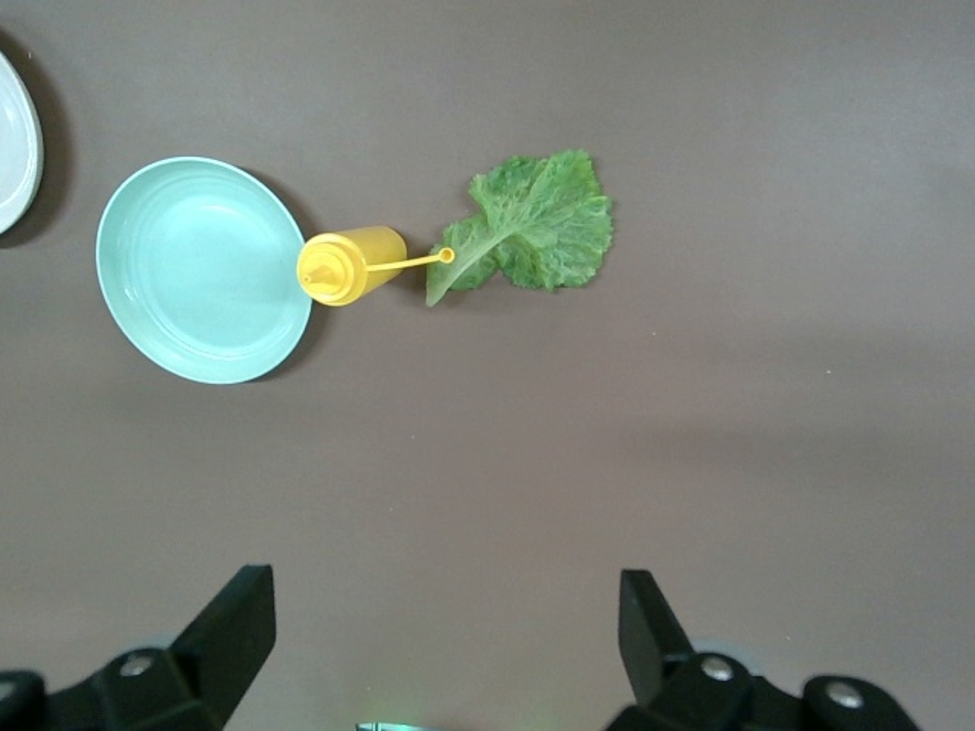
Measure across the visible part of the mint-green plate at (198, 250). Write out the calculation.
Actual size ≈ 20.1 cm
Edge pixels: (188, 156), (215, 383)
Apparent size = sqrt((215 - 188)^2 + (383 - 156)^2) = 229 px
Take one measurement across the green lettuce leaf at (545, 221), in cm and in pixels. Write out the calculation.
Actual size ≈ 13.8 cm
Edge pixels: (443, 234), (609, 213)
Apparent size = sqrt((609 - 443)^2 + (234 - 213)^2) = 167 px
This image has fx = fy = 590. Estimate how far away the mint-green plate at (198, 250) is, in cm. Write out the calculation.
Depth = focal length * actual size / apparent size = 590 * 20.1 / 229 = 51.8 cm
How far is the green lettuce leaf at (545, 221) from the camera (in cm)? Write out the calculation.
Depth = focal length * actual size / apparent size = 590 * 13.8 / 167 = 48.8 cm
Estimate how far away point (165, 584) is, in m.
0.645
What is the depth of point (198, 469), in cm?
60.1
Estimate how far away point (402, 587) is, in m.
0.616
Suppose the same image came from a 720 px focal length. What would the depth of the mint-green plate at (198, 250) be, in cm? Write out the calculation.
Depth = focal length * actual size / apparent size = 720 * 20.1 / 229 = 63.2 cm
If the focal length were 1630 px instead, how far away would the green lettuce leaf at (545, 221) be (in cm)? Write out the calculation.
Depth = focal length * actual size / apparent size = 1630 * 13.8 / 167 = 134.7 cm
